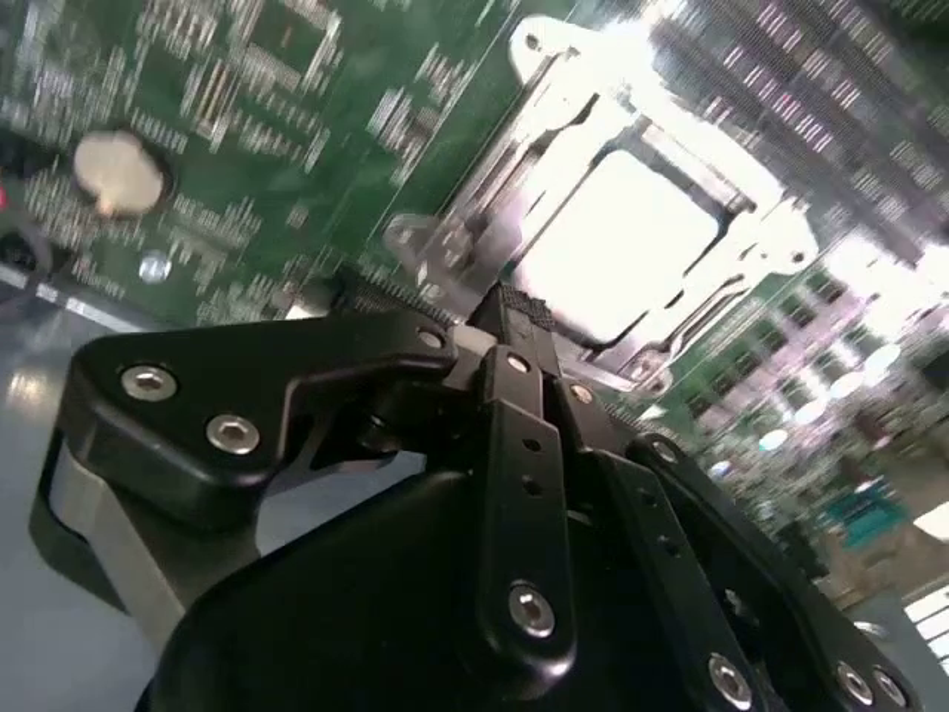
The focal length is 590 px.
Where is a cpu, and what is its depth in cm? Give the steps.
Location: (616, 246)
Edges: (561, 321), (672, 184)
Apparent span = sqrt((672 - 561)**2 + (321 - 184)**2) = 176 px
Physical span ~ 4.7 cm
Depth = focal length * physical span / apparent span = 590 * 4.7 / 176 = 15.8 cm
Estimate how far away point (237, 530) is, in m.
0.07
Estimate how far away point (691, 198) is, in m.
0.15
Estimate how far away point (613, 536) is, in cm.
8.9
